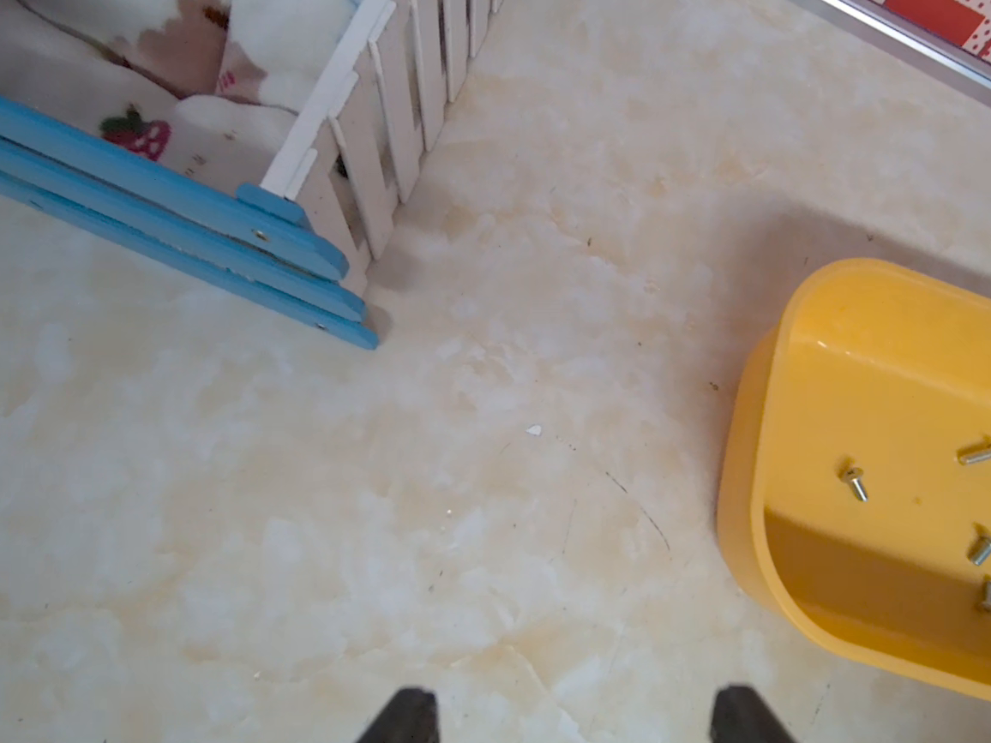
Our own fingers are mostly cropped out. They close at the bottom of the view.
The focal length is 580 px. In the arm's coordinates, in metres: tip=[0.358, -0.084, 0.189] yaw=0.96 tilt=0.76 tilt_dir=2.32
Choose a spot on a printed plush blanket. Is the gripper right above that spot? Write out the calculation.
Printed plush blanket: at (145, 11)
Going straight down, the gripper lands at: (489, 623)
Gap right in the image ≈ -0.163 m
Gap up in the image ≈ 0.243 m
Image right, in the arm's axes = (cos(yaw), sin(yaw)) = (cos(0.96), sin(0.96)) = (0.574, 0.819)
Image up, in the arm's axes = (-sin(yaw), cos(yaw)) = (-0.819, 0.574)
Move = gap right * image right + gap up * image up = -0.163 * (0.574, 0.819) + 0.243 * (-0.819, 0.574) = (-0.293, 0.006) m
Goal = tip + move = (0.358, -0.084) + (-0.293, 0.006) = (0.065, -0.078) m
Distance to move = sqrt((-0.293)^2 + 0.006^2) = 0.293 m
Lined up (within 0.02 m)? 0.293 >= 0.02, so no
